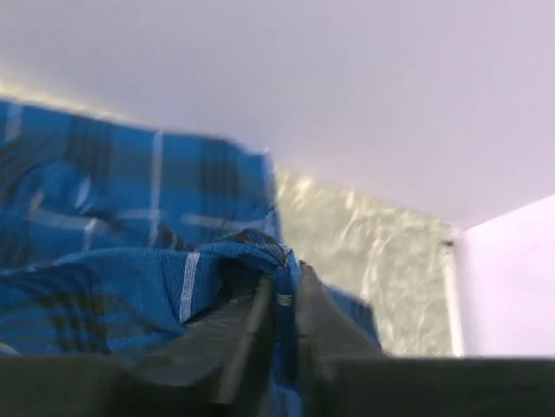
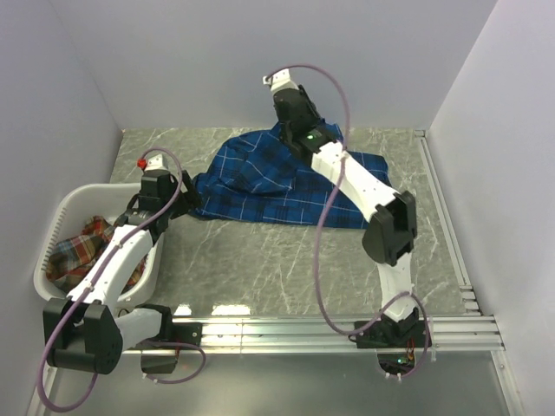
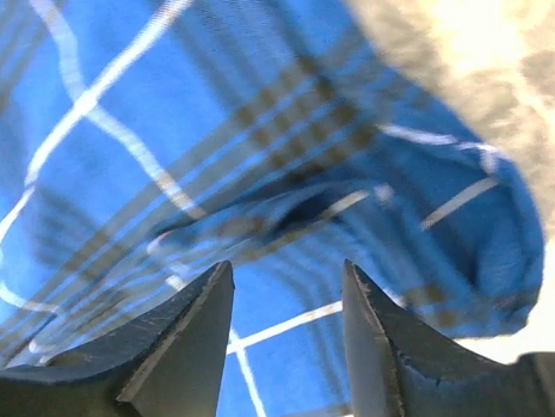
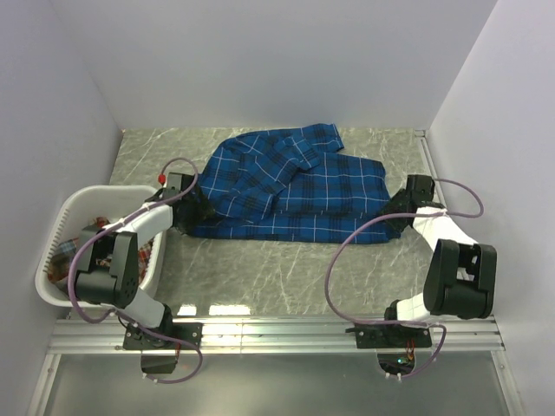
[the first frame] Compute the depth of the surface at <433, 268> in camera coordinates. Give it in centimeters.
64.4 cm

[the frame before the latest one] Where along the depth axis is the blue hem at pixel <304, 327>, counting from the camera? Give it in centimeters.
19.3 cm

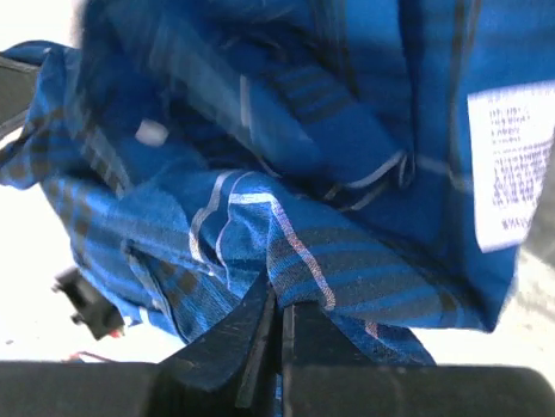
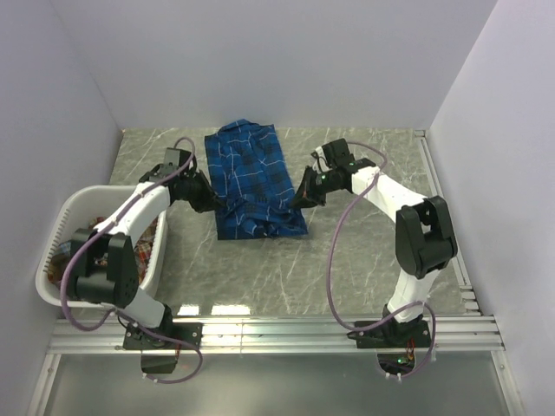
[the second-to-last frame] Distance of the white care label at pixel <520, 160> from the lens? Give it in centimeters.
14.9 cm

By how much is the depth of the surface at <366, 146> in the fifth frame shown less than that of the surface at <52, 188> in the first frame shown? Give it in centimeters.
21.0 cm

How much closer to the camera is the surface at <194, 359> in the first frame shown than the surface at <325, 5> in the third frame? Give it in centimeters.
5.3 cm

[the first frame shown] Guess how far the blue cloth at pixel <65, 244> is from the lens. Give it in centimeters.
39.0 cm

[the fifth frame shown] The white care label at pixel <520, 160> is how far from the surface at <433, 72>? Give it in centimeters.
5.0 cm

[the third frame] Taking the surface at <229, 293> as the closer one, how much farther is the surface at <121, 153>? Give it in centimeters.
3.3 cm

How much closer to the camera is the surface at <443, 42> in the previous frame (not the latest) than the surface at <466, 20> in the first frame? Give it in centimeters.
17.7 cm

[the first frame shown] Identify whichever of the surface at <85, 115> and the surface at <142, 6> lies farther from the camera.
the surface at <85, 115>

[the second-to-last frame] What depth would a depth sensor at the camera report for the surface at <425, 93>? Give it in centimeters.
18.5 cm

